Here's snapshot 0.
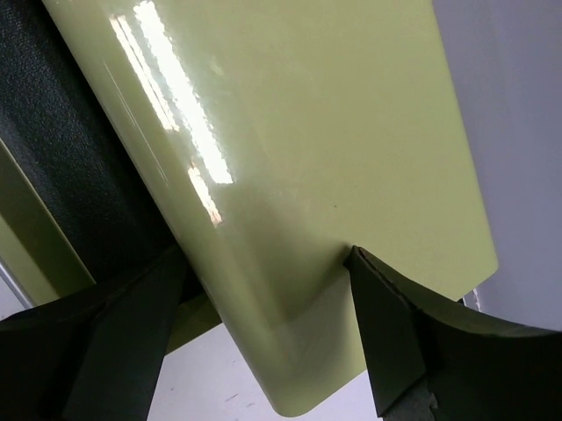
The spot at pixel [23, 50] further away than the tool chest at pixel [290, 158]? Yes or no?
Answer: yes
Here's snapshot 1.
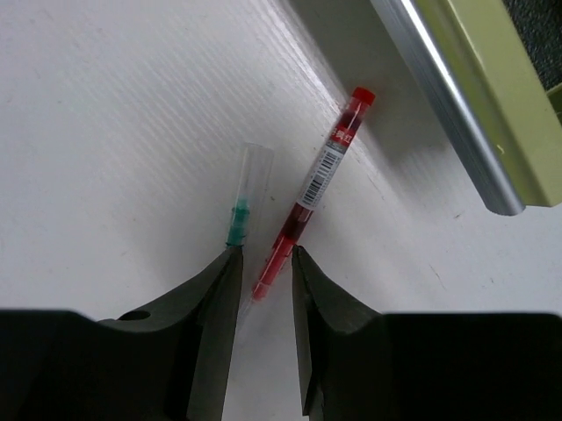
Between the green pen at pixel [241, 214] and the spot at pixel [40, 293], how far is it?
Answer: 0.126 meters
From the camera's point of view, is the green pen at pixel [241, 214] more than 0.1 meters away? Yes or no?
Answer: yes
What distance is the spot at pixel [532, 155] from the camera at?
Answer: 0.083 meters
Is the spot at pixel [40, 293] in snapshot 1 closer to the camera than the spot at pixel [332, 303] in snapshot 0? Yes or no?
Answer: no
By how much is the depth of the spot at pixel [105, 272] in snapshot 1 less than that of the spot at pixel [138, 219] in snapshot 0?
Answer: 0.041 meters
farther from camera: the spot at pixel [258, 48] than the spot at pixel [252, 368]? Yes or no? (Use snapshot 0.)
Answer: no
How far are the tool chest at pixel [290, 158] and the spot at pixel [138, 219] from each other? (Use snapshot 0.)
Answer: 0.137 meters
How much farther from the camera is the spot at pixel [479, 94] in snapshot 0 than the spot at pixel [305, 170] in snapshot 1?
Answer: 0.183 meters
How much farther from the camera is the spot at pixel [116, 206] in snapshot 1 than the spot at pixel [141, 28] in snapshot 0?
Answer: 0.063 meters
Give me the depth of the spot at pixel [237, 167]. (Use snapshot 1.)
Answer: 0.165 meters
